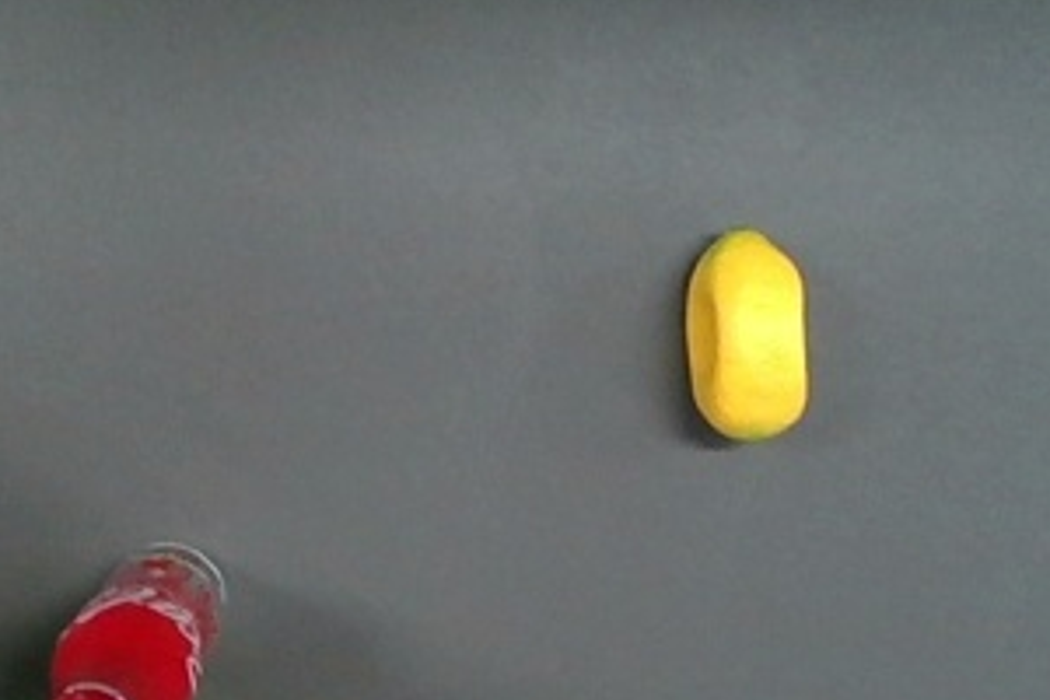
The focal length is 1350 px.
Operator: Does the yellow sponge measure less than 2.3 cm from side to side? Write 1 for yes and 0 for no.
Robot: 0
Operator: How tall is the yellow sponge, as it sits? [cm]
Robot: 5.2 cm
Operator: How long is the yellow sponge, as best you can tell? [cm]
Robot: 8.5 cm
